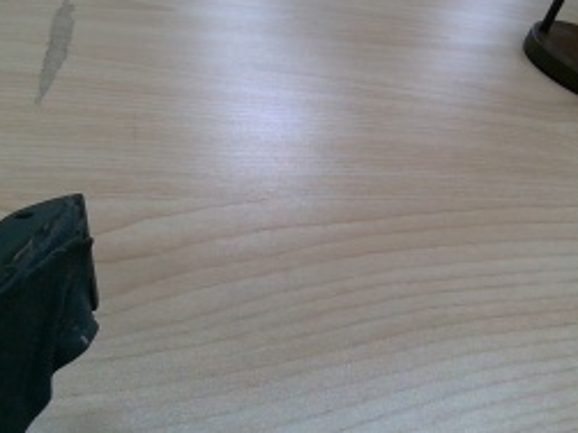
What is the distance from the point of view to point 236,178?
0.182 meters

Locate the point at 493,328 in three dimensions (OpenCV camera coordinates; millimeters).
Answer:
(65, 35, 158)

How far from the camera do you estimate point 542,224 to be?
0.666 feet

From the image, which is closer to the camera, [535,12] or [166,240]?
[166,240]

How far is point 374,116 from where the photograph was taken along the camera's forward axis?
9.16 inches

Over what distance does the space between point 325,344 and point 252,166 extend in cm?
7.6

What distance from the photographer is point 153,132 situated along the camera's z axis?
19.0cm

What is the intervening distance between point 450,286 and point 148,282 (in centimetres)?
9.7

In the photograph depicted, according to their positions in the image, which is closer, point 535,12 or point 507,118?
point 507,118

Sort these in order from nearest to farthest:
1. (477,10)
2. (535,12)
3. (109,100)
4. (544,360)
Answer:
(544,360) < (109,100) < (477,10) < (535,12)

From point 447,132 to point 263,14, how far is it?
0.418ft

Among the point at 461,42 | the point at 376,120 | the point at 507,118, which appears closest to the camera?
the point at 376,120

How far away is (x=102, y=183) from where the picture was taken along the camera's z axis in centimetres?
16.6

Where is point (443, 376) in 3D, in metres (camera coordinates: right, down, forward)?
(0.044, 0.045, 0.142)

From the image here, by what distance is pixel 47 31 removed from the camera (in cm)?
22.4

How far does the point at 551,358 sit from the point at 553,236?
62mm

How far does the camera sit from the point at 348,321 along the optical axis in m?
0.148

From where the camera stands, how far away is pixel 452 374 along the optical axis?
14.3 cm

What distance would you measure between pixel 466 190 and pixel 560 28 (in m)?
0.222

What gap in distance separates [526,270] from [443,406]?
7.1 cm

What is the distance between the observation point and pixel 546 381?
149mm

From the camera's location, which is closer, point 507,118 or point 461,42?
point 507,118

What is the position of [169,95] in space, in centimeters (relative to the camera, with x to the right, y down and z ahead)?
(-5.0, -5.1, 20.9)
